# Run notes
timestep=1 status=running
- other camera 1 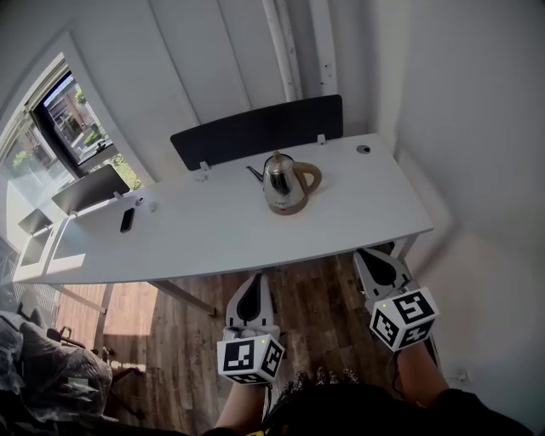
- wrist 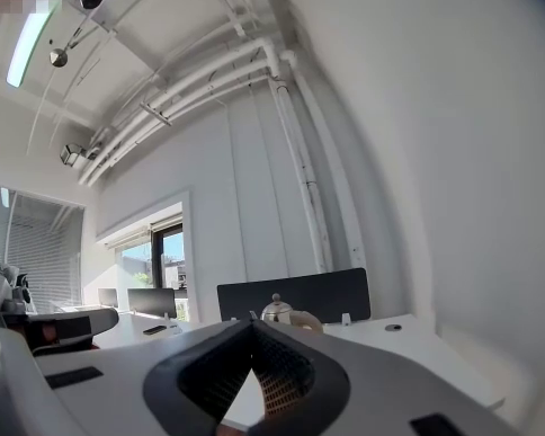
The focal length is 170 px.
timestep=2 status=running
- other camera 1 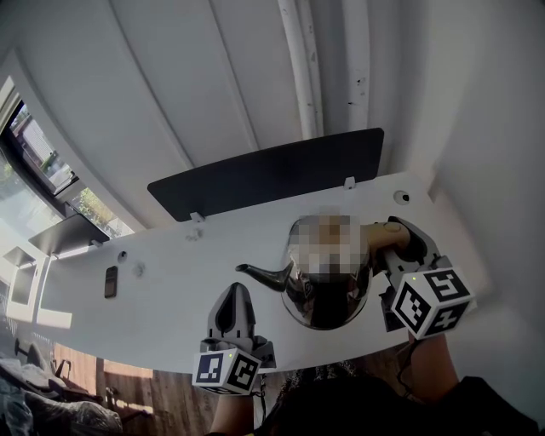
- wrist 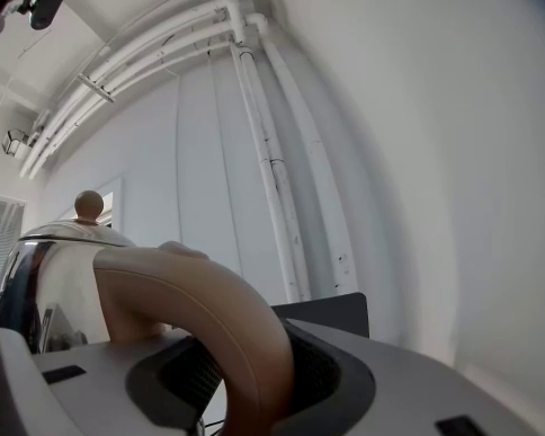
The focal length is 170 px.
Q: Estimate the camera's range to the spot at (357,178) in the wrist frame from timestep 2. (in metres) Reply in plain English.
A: The z-distance from the camera to the spot at (357,178) in the wrist frame from timestep 2 is 0.77 meters.
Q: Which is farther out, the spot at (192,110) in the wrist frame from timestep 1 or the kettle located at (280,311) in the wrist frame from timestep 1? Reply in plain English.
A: Of the two, the spot at (192,110) in the wrist frame from timestep 1 and the kettle located at (280,311) in the wrist frame from timestep 1, the farther is the spot at (192,110) in the wrist frame from timestep 1.
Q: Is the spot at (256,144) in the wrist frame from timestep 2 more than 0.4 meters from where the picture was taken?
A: yes
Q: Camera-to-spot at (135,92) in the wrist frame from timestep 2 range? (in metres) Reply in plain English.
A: The scene depth at the spot at (135,92) in the wrist frame from timestep 2 is 1.18 meters.
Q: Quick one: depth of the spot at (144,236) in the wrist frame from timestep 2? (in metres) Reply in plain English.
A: The scene depth at the spot at (144,236) in the wrist frame from timestep 2 is 0.84 meters.
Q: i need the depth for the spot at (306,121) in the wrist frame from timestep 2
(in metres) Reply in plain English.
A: In camera coordinates, the spot at (306,121) in the wrist frame from timestep 2 has a depth of 0.77 meters.
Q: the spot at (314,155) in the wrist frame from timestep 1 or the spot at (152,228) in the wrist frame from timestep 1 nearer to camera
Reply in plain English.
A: When the spot at (314,155) in the wrist frame from timestep 1 and the spot at (152,228) in the wrist frame from timestep 1 are compared by distance to the camera, the closer is the spot at (314,155) in the wrist frame from timestep 1.
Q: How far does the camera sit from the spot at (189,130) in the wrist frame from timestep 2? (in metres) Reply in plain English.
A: The distance from the camera to the spot at (189,130) in the wrist frame from timestep 2 comes out to 0.95 meters.
